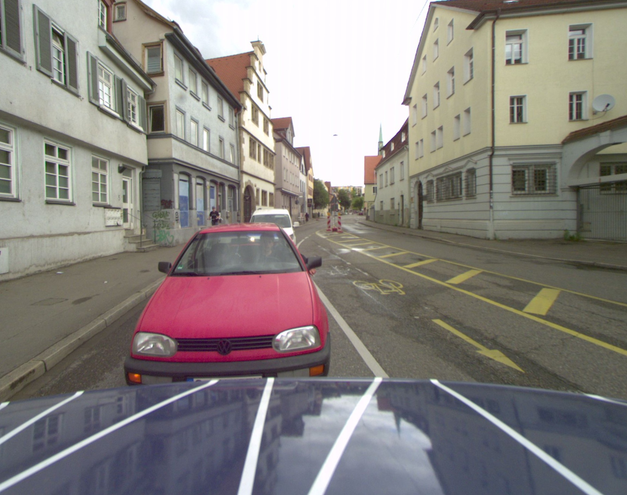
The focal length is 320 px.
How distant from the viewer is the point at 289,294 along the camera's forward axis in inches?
122

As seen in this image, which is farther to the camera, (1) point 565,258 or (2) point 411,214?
(2) point 411,214

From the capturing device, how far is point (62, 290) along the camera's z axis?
6.16 meters

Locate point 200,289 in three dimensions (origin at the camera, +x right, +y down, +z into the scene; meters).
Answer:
(-1.10, 0.40, 2.99)

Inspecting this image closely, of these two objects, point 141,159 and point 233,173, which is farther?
point 233,173

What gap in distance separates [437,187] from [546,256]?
36.6 ft

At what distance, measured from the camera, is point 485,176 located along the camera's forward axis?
56.0 ft

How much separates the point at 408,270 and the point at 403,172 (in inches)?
934

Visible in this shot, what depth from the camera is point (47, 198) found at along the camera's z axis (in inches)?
289

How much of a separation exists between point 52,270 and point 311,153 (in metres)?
56.7

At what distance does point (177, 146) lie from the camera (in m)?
13.5

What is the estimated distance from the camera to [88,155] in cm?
883

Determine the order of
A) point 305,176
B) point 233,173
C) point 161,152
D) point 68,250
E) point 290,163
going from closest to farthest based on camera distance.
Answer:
point 68,250, point 161,152, point 233,173, point 290,163, point 305,176

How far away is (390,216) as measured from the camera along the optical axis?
3583 cm

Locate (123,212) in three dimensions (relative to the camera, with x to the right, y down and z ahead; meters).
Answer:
(-7.76, -1.40, 11.93)

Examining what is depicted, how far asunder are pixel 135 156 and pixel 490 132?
16281 mm

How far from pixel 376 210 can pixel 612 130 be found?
31.2 meters

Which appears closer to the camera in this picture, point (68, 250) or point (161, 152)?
point (68, 250)

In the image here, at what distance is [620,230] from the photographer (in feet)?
55.7

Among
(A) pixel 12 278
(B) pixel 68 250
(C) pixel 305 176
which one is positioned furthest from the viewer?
(C) pixel 305 176

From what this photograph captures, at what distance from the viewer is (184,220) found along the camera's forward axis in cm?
1468

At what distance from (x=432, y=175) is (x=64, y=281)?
2255 centimetres

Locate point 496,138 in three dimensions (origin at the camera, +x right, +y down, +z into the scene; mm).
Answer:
(8581, -5302, 16197)
